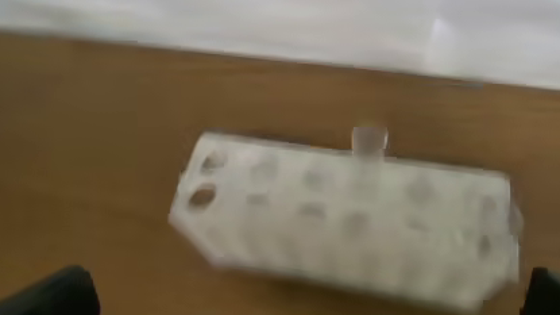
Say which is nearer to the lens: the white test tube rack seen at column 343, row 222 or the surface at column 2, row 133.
white test tube rack seen at column 343, row 222
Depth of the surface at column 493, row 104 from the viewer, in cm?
35.4
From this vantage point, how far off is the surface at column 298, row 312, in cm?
29.6
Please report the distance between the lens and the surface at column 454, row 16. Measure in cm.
32.1
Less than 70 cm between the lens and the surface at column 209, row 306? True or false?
True.
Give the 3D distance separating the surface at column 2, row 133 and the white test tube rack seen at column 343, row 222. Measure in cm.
34.8
